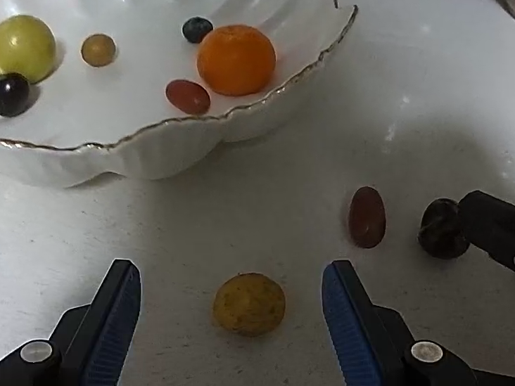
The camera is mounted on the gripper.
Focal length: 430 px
With y measured upward from the image's bottom edge, which of the yellow fruit at (249,304) or the dark blueberry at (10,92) comes first when sorting by y ascending?
the yellow fruit

Swinging the camera right or left would put the dark blueberry farther from the centre of view. Which is it?
right

If every pixel's x is replaced by image width minus x, does the dark blueberry then sit to the right or left of the yellow fruit at (249,304)?
right

